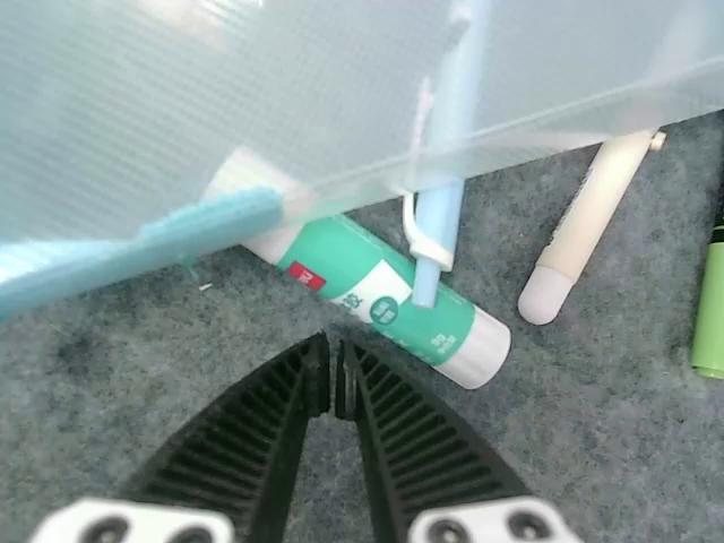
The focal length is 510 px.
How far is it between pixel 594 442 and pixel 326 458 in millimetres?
79

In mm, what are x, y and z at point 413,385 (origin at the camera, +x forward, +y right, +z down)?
(108, 9, 24)

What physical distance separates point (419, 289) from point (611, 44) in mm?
96

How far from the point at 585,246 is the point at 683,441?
0.229 ft

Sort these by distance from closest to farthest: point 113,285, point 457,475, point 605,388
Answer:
point 457,475, point 113,285, point 605,388

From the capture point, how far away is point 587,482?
0.150m

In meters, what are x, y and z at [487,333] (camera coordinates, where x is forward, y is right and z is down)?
(0.132, 0.030, 0.016)

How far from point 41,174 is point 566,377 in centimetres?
14.8

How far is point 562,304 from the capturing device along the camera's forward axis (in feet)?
0.490

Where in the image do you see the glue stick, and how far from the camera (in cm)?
(390, 306), 13.1 cm

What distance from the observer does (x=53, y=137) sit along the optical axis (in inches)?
4.82

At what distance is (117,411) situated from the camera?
0.124 m

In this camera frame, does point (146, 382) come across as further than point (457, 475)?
Yes

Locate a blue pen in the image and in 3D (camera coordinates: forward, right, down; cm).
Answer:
(439, 226), at (13.1, 1.7, -1.2)

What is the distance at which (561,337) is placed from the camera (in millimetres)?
149

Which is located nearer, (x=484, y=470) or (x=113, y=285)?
(x=484, y=470)

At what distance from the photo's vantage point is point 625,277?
0.505ft

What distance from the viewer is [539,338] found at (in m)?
0.148

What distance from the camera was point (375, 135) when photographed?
139mm
